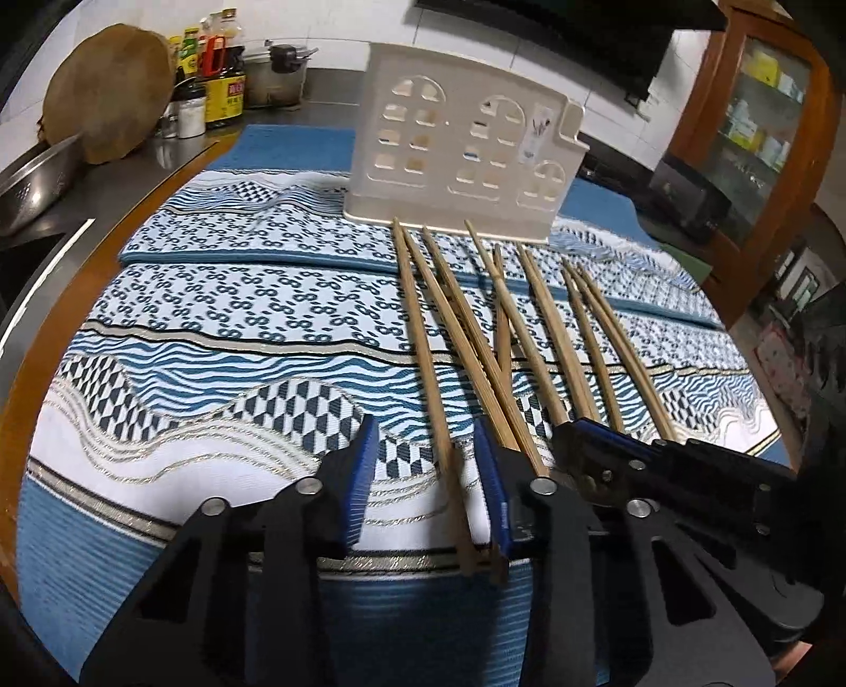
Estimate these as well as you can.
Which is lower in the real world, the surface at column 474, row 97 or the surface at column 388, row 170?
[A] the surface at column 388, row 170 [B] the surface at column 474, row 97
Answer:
[A] the surface at column 388, row 170
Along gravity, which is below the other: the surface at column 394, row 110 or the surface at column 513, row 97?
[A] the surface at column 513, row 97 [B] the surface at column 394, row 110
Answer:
[B] the surface at column 394, row 110
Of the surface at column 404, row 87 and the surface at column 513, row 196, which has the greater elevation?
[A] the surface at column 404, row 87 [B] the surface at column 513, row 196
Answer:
[A] the surface at column 404, row 87
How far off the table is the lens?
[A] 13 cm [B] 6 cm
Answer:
[A] 13 cm
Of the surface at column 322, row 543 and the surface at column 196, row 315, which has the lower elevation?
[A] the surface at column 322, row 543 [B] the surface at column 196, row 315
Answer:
[B] the surface at column 196, row 315
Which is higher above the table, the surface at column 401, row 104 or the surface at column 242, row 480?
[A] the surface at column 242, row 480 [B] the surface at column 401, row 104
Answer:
[B] the surface at column 401, row 104
